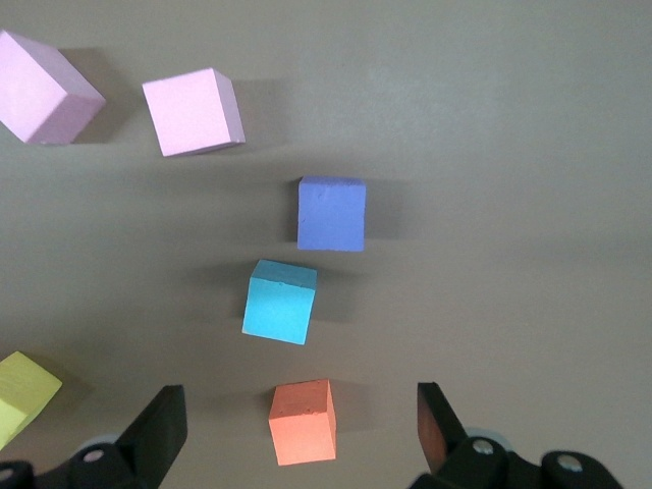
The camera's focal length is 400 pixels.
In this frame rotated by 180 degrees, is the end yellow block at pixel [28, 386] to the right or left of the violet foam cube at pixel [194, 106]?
Right.
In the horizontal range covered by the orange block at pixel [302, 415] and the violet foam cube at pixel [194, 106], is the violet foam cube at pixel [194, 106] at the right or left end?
Left.
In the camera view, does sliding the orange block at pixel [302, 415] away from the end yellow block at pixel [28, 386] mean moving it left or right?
Right.
